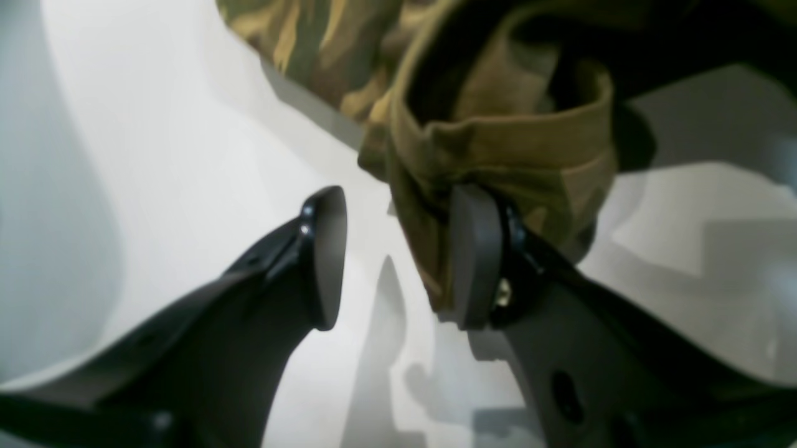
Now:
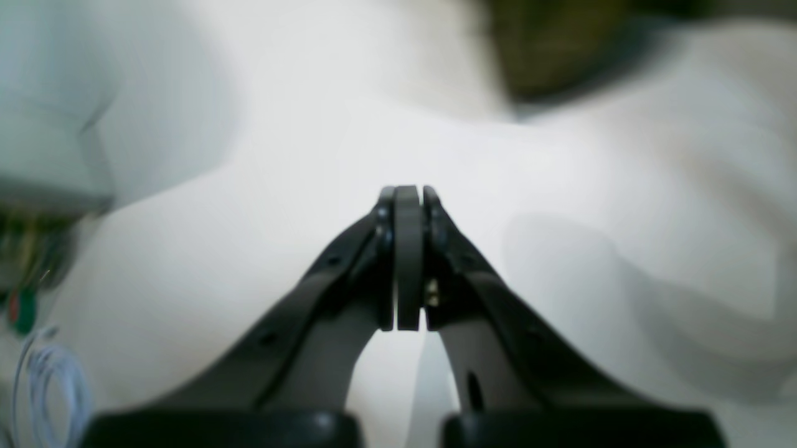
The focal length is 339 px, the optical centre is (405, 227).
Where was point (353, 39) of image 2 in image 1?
[250, 198]
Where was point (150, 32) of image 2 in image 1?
[21, 173]
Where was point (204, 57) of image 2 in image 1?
[81, 207]
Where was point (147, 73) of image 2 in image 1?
[15, 223]
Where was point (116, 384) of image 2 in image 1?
out of view
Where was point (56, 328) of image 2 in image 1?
out of view
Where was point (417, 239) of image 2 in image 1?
moved
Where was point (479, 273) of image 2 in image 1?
on the gripper
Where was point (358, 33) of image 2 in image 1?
[256, 191]
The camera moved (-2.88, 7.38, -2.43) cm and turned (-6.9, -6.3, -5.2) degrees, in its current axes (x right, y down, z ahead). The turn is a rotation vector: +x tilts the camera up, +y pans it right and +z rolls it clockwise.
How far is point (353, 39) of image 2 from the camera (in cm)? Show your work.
In image 1: (250, 198)
Lens distortion: small
Without the rotation = (250, 198) rotated by (6.9, 6.3, 5.2) degrees = (295, 146)
Shift in y = 146 - 39 = 107 px
Pixels from centre = 146 - 227 = -81 px
Depth = (focal length * move down - pixels from centre * move ahead) / shift = (339 * 7.38 - (-81) * (-2.43)) / 107 = (2501.82 - 196.83) / 107 = 2304.99 / 107 = 21.5 cm
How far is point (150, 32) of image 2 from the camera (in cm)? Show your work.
In image 1: (21, 173)
Lens distortion: too large to triangulate
Estimated depth ≈ 28.7 cm
